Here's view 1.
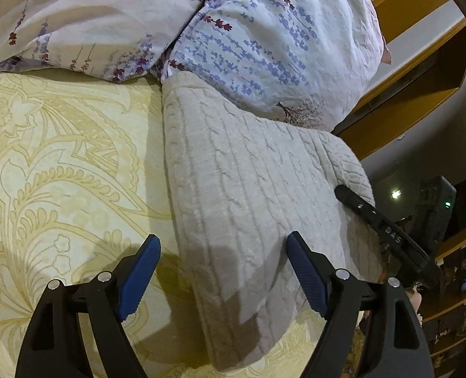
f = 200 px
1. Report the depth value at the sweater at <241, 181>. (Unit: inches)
5 in
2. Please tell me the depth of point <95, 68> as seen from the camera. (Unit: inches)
5 in
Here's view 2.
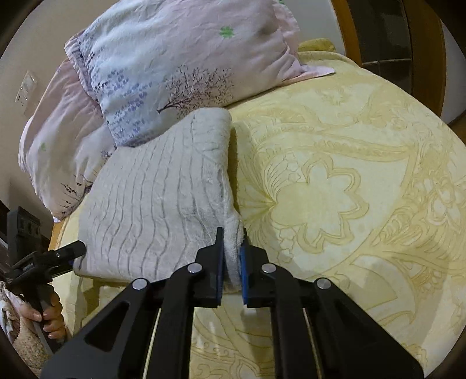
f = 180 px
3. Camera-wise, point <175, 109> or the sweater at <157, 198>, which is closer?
the sweater at <157, 198>
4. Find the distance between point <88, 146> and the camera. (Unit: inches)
12 in
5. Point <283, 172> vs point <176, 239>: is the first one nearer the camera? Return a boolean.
false
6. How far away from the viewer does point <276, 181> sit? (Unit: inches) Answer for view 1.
6 in
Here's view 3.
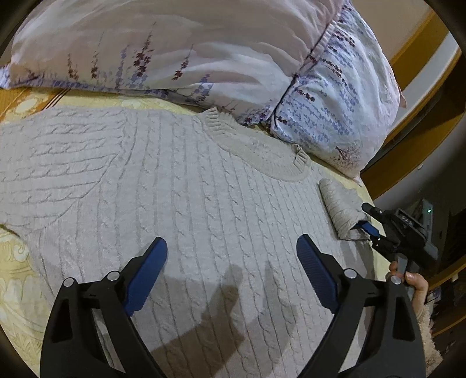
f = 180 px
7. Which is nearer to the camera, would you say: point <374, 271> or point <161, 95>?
point <161, 95>
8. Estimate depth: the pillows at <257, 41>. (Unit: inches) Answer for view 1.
7 in
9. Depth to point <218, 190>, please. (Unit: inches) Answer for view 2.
5 in
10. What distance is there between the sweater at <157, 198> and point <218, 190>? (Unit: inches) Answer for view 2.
2 in
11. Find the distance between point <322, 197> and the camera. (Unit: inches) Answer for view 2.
5 in
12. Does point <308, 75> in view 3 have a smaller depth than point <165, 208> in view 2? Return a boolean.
false
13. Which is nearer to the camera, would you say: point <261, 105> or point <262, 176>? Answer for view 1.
point <262, 176>
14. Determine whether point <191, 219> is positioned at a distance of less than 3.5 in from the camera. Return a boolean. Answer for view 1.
false
